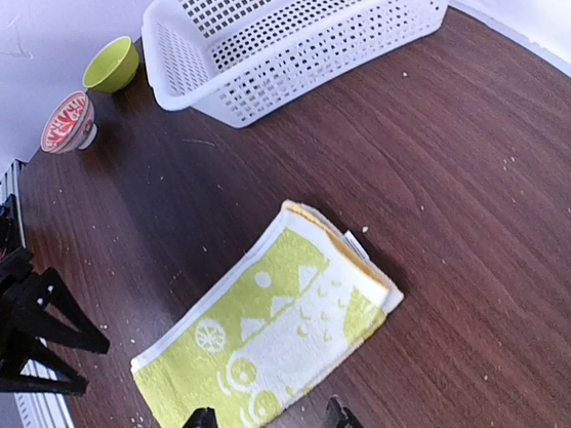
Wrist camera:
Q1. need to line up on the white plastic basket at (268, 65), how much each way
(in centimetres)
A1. left: 0.0 cm; up: 11.3 cm

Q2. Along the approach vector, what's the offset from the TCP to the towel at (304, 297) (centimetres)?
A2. around 17.6 cm

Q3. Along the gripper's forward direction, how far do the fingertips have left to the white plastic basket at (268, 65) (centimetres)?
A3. around 25.1 cm

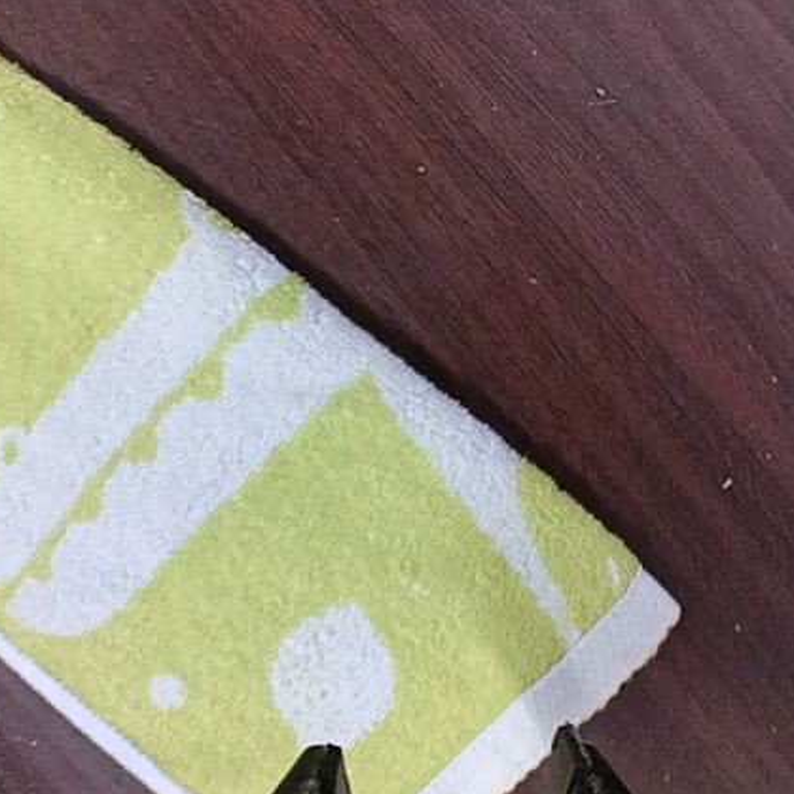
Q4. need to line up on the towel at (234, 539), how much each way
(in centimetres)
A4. left: 4.8 cm; up: 0.9 cm

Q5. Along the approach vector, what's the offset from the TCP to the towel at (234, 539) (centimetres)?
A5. around 5.5 cm

